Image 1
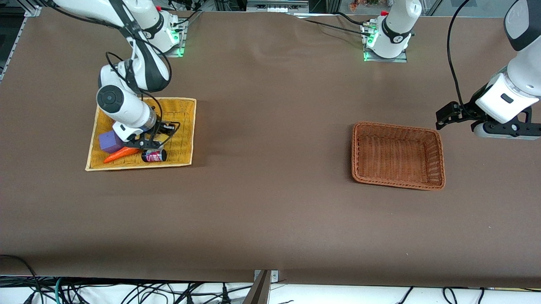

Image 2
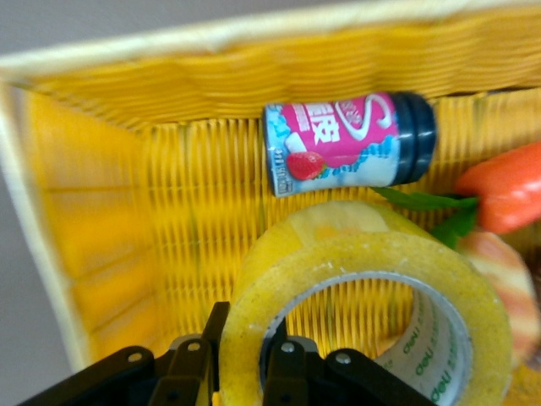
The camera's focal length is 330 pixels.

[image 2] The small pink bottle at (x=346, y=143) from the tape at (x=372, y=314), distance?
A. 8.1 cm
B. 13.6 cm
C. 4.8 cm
B
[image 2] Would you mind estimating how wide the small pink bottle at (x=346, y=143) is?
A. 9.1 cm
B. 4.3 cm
B
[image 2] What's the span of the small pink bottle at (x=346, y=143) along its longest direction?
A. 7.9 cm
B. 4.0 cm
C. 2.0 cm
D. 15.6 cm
A
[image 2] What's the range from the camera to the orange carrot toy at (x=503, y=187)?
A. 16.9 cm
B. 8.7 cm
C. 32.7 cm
A
